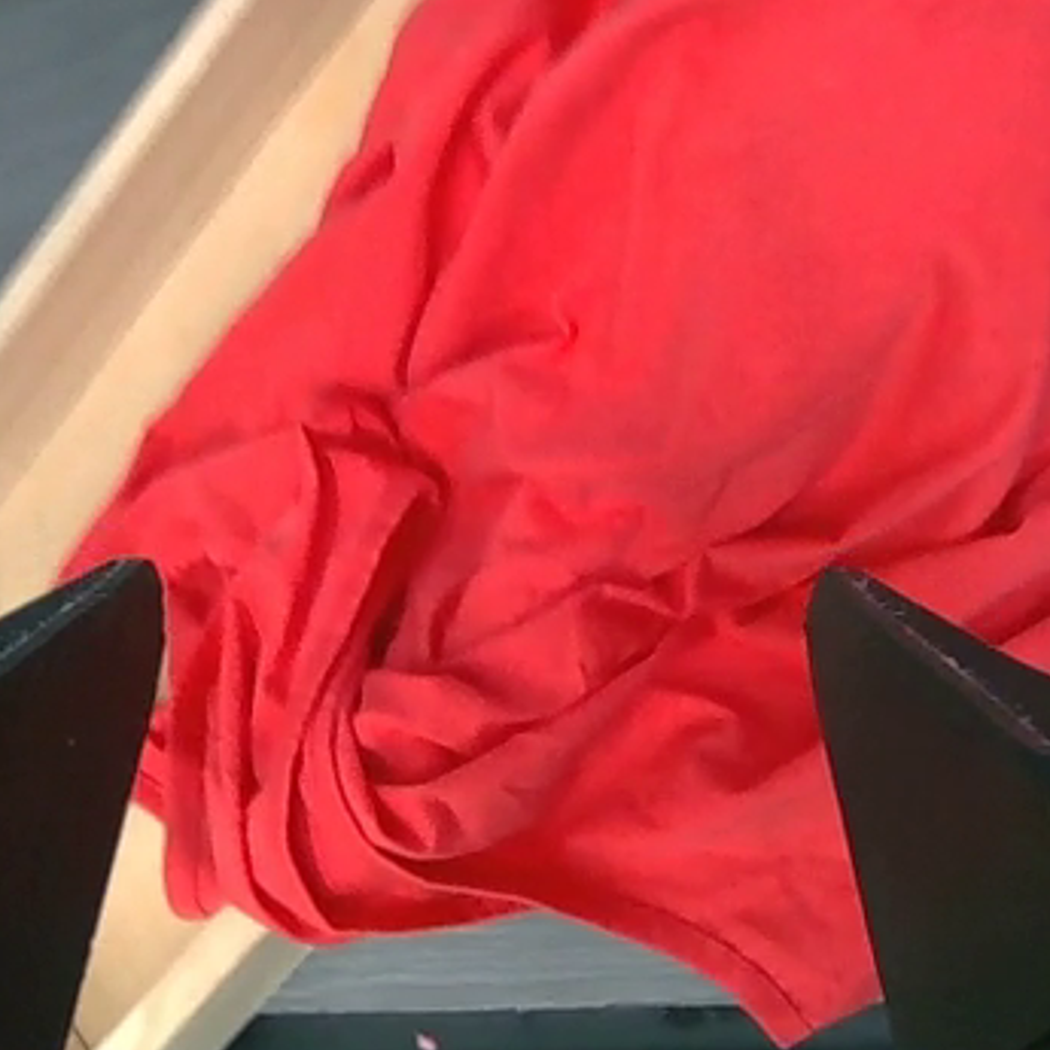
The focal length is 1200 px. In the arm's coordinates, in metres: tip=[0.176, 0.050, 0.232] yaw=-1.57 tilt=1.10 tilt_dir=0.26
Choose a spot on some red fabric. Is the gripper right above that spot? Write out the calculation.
Red fabric: at (777, 235)
Spot straight below the gripper: (833, 628)
Error right in the image: about 0.008 m, ignoring height (the point only appears left of the landing spot because of the viewpoint)
Error up in the image: about 0.089 m
Image right, in the arm's axes = (cos(yaw), sin(yaw)) = (cos(-1.57), sin(-1.57)) = (0.001, -1.000)
Image up, in the arm's axes = (-sin(yaw), cos(yaw)) = (1.000, 0.001)
Move = error right * image right + error up * image up = 0.008 * (0.001, -1.000) + 0.089 * (1.000, 0.001) = (0.089, -0.008) m
Goal = tip + move = (0.176, 0.050) + (0.089, -0.008) = (0.265, 0.042) m
Distance to move = sqrt(0.089^2 + (-0.008)^2) = 0.089 m
Lined up (within 0.02 m)? 0.089 >= 0.02, so no
